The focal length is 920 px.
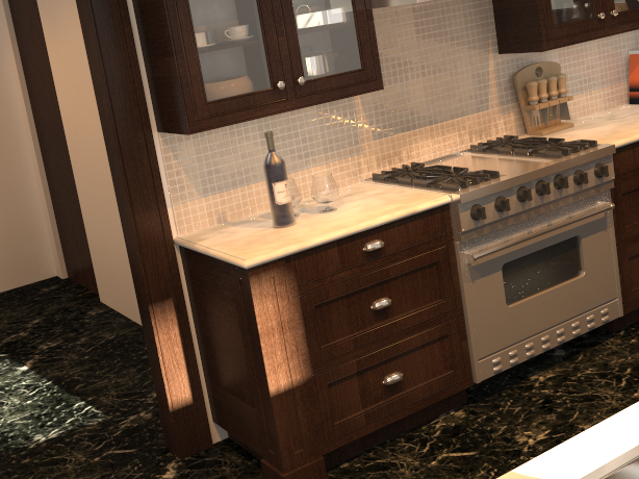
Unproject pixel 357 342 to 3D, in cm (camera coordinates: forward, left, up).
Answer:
(352, -14, -38)

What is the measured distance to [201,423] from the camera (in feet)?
12.8

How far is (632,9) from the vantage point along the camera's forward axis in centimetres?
454

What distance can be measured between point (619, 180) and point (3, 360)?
11.7ft

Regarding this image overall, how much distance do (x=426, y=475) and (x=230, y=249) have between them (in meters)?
1.09

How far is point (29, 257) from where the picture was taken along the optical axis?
6952mm

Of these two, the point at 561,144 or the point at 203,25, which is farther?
the point at 561,144

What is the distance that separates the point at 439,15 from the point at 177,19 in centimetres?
150

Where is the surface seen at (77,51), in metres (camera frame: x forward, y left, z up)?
(5.30, 1.42, 1.10)

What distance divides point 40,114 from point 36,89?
7.4 inches

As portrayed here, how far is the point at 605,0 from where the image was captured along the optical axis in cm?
443

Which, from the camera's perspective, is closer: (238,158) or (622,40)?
(238,158)

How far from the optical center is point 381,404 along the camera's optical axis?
11.9 ft

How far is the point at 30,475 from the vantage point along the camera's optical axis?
12.9ft

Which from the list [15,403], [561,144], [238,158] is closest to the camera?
[238,158]

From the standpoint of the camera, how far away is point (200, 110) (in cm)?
337

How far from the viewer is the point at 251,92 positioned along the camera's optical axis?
3482 mm

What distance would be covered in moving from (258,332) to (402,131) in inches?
55.5

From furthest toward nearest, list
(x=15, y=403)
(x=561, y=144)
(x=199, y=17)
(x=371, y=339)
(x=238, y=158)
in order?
(x=15, y=403)
(x=561, y=144)
(x=238, y=158)
(x=371, y=339)
(x=199, y=17)

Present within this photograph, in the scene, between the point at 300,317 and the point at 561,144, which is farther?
the point at 561,144

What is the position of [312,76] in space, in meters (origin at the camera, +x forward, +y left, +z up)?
(3.62, 0.03, 0.65)

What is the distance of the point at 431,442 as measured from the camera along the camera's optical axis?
12.0 feet

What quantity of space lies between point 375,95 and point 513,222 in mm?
866
